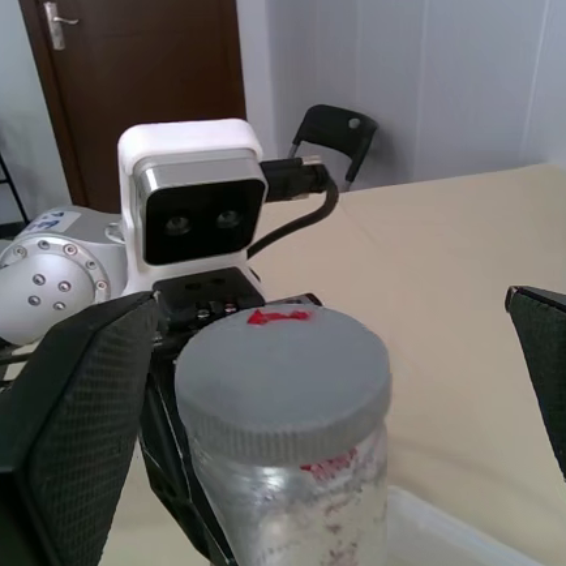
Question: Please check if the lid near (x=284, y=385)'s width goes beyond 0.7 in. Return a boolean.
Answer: True

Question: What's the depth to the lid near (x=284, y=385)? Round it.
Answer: 4 in.

